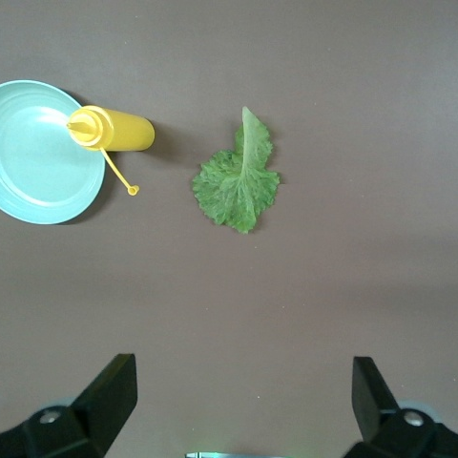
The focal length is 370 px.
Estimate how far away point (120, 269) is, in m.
0.578
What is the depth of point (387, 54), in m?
0.496
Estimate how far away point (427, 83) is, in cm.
50.3
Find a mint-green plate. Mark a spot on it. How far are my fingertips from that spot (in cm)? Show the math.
Where the fingertips would meet: at (248, 365), depth ~ 16.4 cm
Mint-green plate: at (29, 167), depth ~ 53.9 cm
Ahead = object depth - fingertip depth = 53.9 - 16.4 = 37.5 cm
Right of the fingertips ~ -34.8 cm
Down from the fingertips ~ -15.3 cm
Total distance = sqrt(ahead**2 + right**2 + down**2) = sqrt(37.5**2 + (-34.8)**2 + (-15.3)**2) = 53.4 cm
